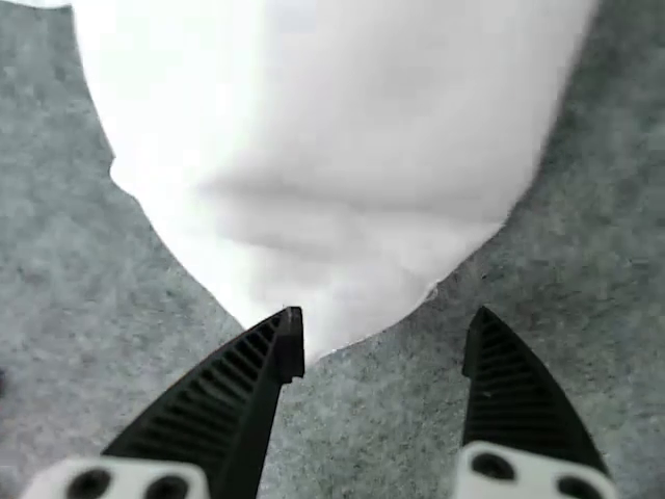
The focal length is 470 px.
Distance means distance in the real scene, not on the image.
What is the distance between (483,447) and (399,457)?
0.126 meters

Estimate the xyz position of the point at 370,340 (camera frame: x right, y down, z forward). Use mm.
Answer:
(18, 35, 170)

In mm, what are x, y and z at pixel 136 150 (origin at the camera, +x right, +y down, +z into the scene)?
(-58, -30, 149)

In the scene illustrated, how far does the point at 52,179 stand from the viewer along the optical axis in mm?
153

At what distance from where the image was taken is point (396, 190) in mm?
149

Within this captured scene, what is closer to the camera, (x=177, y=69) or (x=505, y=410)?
(x=505, y=410)

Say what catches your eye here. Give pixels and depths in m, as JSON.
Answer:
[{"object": "white shirt", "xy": [333, 134], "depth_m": 0.143}]

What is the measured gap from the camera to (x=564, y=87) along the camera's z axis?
14.2cm

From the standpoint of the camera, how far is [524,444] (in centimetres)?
8.0

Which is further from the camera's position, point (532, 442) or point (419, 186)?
point (419, 186)

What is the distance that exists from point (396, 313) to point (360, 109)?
7.0cm

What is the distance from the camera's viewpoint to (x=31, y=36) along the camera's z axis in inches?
5.47

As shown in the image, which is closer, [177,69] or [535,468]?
[535,468]

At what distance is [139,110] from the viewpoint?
0.145 m

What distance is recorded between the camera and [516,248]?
159 mm

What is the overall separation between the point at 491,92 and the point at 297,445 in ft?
0.487

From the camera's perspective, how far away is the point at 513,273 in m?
0.162

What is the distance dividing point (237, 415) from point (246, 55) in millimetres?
98
